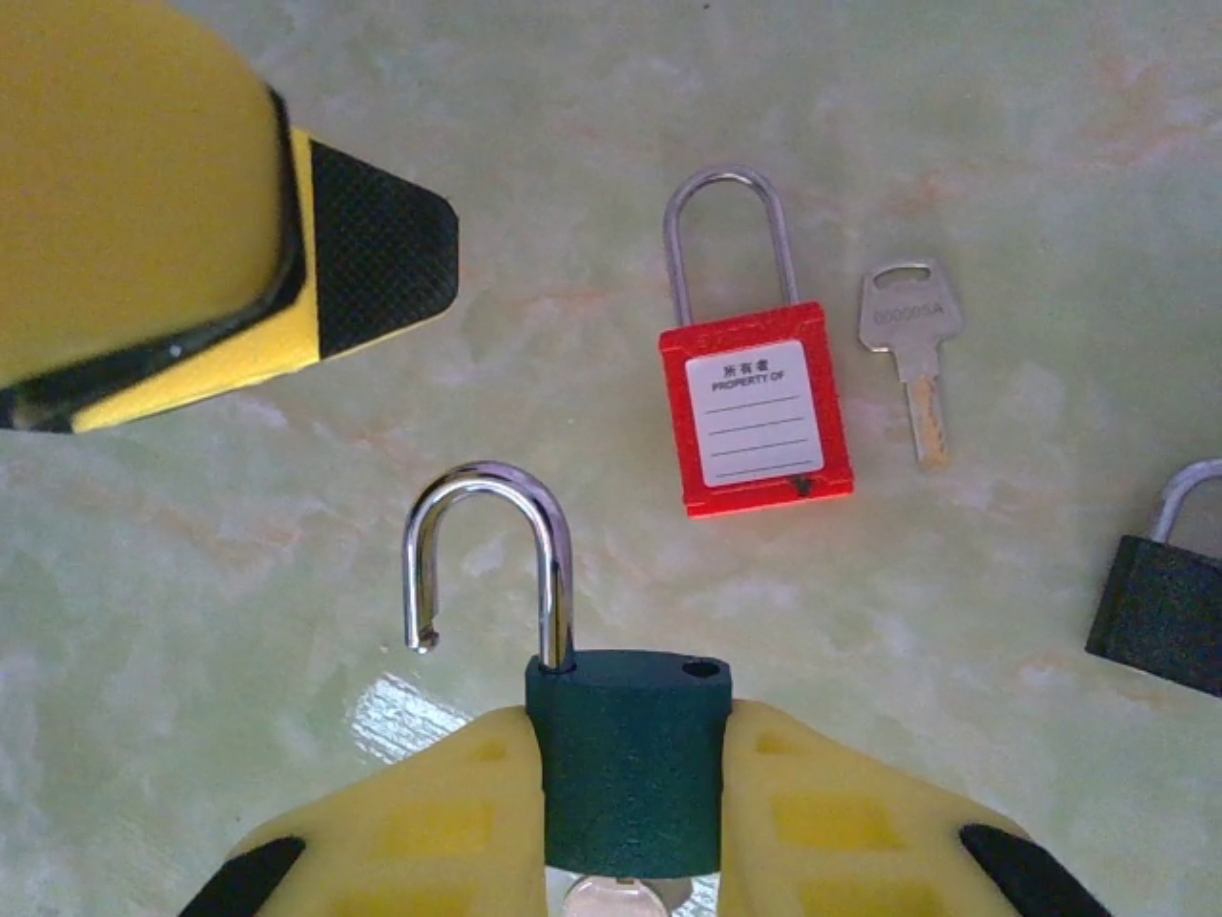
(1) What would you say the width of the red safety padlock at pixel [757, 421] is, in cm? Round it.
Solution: Approximately 4 cm
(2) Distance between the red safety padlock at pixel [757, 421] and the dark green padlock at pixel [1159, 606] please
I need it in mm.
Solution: Approximately 95 mm
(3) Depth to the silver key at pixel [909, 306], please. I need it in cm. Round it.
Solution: Approximately 18 cm
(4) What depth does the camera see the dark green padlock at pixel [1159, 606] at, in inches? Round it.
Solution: Approximately 6 in
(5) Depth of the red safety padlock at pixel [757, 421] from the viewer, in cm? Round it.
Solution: Approximately 17 cm
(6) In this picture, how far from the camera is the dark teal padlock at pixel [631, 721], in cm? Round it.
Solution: Approximately 8 cm
